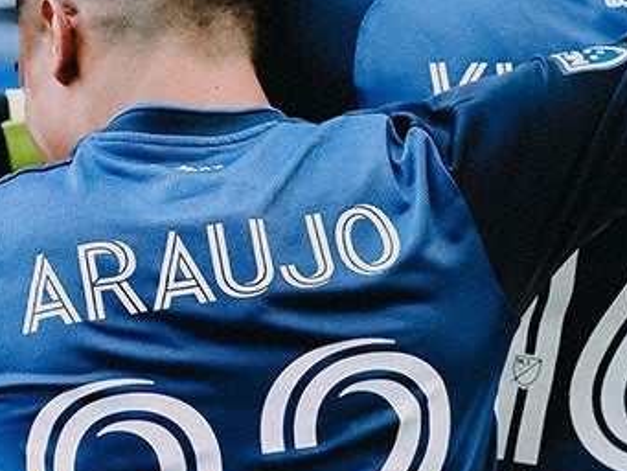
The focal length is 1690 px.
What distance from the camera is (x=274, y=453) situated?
5.92ft

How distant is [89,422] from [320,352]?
0.26 m

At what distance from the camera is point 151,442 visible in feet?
5.87

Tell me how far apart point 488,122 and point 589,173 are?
0.13 m

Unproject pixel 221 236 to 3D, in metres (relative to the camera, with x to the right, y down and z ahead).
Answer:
(-0.10, 0.00, 1.80)

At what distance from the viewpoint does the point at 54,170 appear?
187 centimetres

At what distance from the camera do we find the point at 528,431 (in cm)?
208

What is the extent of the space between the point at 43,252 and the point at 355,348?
35cm

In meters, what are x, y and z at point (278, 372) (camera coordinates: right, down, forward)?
(-0.04, 0.14, 1.80)

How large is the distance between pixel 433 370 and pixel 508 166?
24cm

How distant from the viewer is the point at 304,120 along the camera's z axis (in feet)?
6.89

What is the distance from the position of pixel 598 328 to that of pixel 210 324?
1.72 feet

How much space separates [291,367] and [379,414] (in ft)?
0.36

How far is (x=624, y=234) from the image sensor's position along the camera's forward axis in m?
2.07

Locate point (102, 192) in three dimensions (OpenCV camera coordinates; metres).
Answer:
(-0.23, -0.05, 1.82)

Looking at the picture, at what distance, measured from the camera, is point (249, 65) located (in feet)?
6.56

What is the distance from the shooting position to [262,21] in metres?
2.06

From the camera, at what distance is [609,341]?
2.06 metres
